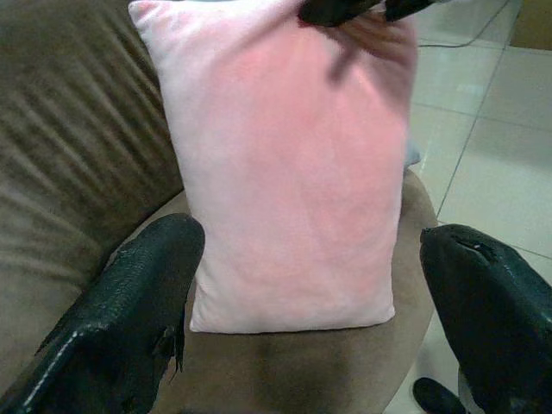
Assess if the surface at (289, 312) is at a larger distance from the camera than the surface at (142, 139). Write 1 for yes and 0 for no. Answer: 0
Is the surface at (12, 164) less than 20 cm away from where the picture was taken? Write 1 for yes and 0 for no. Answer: 0
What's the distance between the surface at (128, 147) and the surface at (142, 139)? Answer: Approximately 2.9 cm
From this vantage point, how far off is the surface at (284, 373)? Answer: Approximately 44.8 cm
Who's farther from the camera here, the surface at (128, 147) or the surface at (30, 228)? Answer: The surface at (128, 147)
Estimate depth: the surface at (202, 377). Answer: Approximately 45.0 cm
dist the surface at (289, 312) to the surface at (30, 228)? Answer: Approximately 37.0 cm
